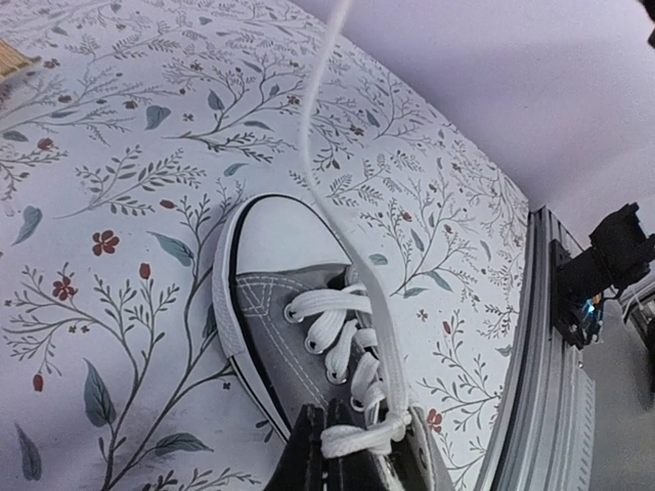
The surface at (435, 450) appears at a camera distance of 13 centimeters.
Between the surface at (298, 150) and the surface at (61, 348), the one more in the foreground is the surface at (61, 348).
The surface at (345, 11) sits 57 centimeters from the camera.
